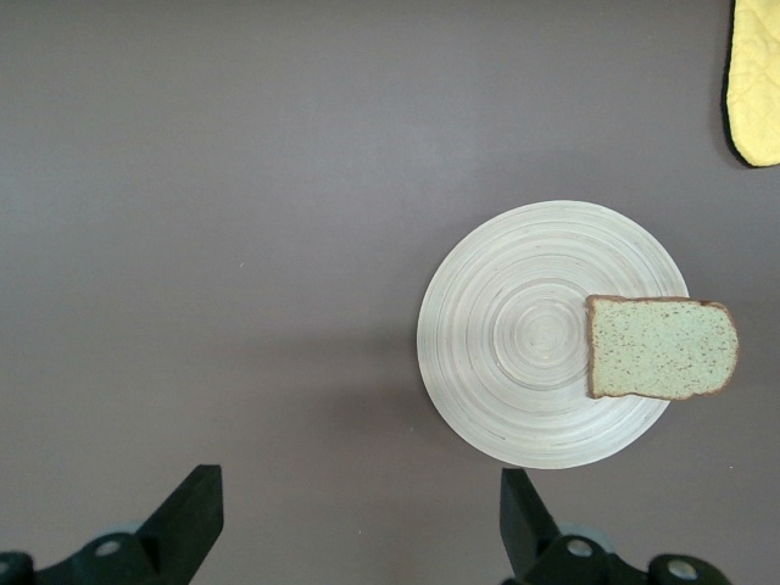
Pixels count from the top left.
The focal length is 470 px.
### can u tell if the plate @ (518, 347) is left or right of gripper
Right.

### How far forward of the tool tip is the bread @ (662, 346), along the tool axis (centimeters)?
33.2cm.

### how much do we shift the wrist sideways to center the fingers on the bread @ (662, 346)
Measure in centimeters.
Right 29.4cm.

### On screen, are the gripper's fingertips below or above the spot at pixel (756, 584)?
Above.

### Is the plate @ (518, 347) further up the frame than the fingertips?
Yes.

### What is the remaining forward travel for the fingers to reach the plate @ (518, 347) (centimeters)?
38.0cm.

